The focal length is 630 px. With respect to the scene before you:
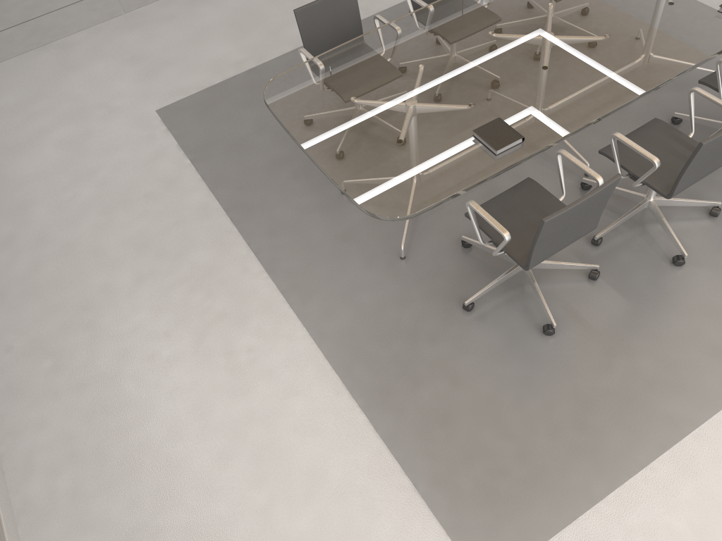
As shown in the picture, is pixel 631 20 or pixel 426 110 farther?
pixel 631 20

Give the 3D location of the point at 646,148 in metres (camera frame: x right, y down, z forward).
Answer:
(1.46, -0.63, 3.19)

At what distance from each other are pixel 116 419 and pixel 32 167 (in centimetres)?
223

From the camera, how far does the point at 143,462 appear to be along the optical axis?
2903mm

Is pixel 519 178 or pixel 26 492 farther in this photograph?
pixel 519 178

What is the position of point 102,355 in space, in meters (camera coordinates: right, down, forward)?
(-1.36, 0.45, 3.30)

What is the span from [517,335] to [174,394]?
5.65 ft

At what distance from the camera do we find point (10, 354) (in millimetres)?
3372

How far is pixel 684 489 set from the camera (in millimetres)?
2564

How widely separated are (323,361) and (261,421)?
0.42 meters

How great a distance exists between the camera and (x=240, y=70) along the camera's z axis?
480 centimetres

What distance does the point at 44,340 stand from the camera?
3404mm

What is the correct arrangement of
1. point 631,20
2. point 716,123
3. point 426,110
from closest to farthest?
point 426,110
point 631,20
point 716,123

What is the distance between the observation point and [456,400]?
2.91m

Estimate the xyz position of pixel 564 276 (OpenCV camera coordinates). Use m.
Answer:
(1.07, 0.03, 3.28)

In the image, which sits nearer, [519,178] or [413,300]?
[413,300]

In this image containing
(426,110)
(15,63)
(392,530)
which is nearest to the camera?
(392,530)

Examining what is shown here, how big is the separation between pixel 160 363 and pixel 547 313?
1.97 metres

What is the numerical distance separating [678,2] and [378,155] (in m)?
1.98

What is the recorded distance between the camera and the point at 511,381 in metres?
2.94

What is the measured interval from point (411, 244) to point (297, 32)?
2.47 m

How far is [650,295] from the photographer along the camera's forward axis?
3148mm

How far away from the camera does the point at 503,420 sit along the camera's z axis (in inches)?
111
